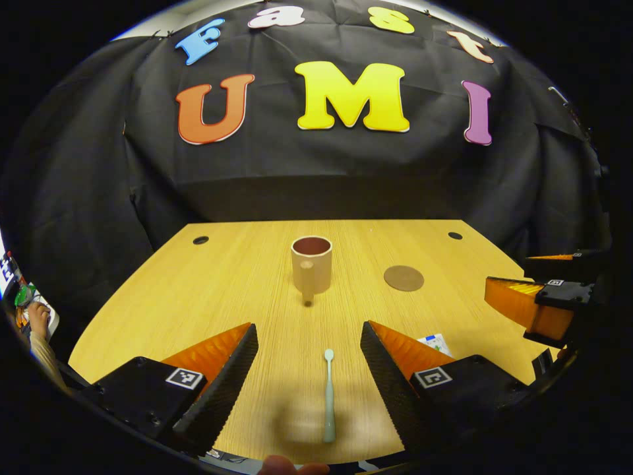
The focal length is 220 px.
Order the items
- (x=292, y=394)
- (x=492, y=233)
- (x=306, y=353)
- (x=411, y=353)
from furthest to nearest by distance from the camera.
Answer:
(x=492, y=233) > (x=306, y=353) > (x=292, y=394) > (x=411, y=353)

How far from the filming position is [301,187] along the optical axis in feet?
2.02

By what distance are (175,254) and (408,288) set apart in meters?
0.59

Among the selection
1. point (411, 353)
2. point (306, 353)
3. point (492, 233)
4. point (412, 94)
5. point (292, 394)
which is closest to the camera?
point (411, 353)

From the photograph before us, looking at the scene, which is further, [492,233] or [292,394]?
[492,233]

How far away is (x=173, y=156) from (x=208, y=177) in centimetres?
17.3

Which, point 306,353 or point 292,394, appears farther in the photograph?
point 306,353

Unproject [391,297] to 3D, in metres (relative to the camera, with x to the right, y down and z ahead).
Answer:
(0.139, 0.123, 0.356)

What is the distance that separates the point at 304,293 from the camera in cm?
34.0

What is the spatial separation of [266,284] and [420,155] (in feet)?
1.96

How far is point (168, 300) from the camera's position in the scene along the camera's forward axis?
1.088ft

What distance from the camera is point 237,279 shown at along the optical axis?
0.41 m

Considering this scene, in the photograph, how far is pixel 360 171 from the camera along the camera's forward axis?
59.3cm

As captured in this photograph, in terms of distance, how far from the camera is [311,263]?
0.32m

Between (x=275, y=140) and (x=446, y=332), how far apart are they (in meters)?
0.66

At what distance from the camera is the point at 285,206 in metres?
0.65

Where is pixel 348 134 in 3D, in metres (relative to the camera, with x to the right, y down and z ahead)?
(0.094, -0.338, 0.541)

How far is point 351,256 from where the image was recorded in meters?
0.48

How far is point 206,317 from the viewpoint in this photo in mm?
309

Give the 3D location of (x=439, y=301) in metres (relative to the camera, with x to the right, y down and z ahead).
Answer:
(0.230, 0.134, 0.328)

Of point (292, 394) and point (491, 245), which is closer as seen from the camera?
point (292, 394)

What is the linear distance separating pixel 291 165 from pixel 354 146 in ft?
0.64

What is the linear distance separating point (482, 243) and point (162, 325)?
855mm
